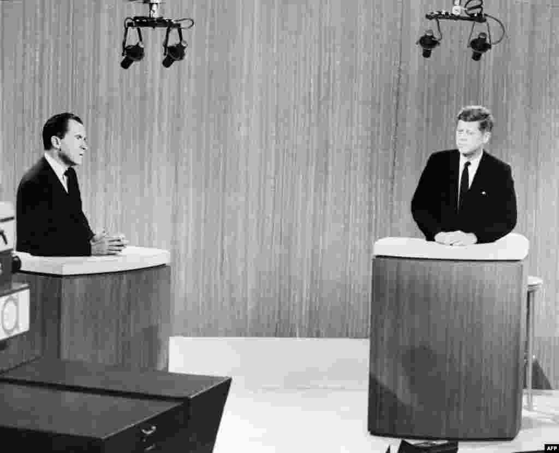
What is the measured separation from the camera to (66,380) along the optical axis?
3291 millimetres

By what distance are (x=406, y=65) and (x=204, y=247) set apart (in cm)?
169

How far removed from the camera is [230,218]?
10.6 metres

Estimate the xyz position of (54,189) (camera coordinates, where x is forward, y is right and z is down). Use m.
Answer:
(7.81, -1.03, -0.17)

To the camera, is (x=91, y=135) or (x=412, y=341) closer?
(x=412, y=341)

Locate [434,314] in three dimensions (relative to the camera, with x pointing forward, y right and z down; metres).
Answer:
(8.08, 0.74, 0.42)

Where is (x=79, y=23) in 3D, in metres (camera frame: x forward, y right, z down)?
(10.37, -1.22, -1.24)

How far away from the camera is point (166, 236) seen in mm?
10622

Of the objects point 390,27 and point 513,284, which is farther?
point 390,27

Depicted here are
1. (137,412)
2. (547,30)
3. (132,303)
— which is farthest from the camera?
(547,30)

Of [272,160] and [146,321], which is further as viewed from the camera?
[272,160]

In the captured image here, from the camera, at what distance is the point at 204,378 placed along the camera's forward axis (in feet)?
11.0

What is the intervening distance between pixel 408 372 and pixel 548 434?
35.3 inches

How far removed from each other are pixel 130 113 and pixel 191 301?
124 cm

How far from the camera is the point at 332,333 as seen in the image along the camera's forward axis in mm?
10752

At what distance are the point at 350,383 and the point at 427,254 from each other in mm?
2326

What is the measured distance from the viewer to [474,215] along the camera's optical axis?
336 inches

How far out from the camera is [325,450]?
788cm

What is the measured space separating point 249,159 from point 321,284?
92 centimetres

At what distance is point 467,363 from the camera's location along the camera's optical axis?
26.7 ft

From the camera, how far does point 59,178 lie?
7.93m

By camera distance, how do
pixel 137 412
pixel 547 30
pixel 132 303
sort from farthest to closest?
pixel 547 30 > pixel 132 303 > pixel 137 412

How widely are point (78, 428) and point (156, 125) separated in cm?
783
